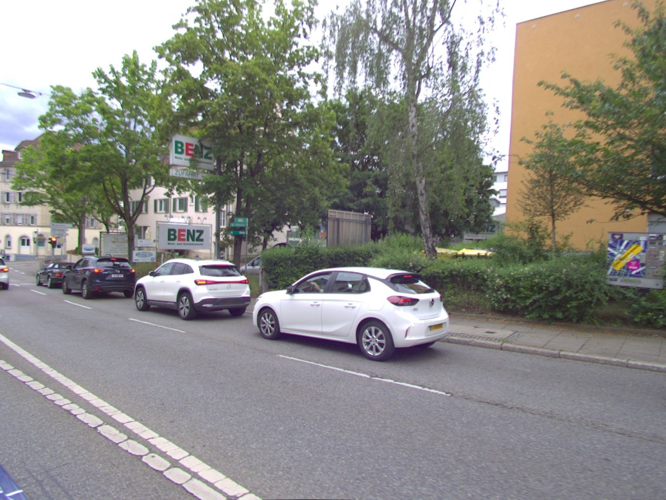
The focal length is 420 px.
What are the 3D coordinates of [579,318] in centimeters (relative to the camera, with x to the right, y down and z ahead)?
(506, 137, 884)

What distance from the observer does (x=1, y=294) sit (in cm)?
1626

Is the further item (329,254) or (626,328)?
(329,254)

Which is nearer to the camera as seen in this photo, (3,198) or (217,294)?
(217,294)

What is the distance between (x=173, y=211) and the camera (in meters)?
42.4

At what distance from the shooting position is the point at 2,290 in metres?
18.6

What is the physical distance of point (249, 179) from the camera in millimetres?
18089

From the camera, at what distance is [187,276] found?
10.8 metres

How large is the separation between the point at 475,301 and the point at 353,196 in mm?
14639

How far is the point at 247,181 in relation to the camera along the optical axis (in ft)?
58.3

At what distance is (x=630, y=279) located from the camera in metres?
8.29

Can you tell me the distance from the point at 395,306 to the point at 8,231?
7015cm

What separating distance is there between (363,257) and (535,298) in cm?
1078

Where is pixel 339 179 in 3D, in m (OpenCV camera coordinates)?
(0.29, -3.39, 20.70)

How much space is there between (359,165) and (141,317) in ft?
63.6

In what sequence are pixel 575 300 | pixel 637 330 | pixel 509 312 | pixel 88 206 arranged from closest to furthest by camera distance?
1. pixel 637 330
2. pixel 575 300
3. pixel 509 312
4. pixel 88 206

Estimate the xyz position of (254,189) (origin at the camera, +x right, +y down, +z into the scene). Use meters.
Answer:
(-3.41, -2.55, 17.79)

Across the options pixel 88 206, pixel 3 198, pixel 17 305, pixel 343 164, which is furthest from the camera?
pixel 3 198

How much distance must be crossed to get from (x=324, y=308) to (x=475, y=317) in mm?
4534

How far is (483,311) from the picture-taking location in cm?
1009

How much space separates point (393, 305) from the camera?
20.9 feet

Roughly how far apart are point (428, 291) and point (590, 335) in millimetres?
3478

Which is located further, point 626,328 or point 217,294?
point 217,294
